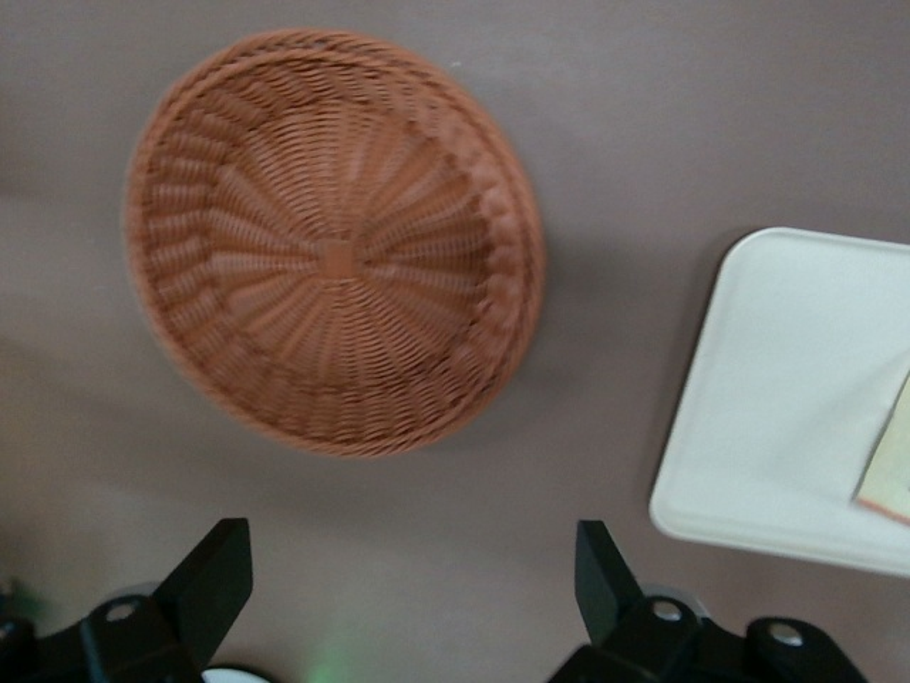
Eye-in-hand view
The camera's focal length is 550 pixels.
Give the pixel coordinates of any tray. (x=782, y=386)
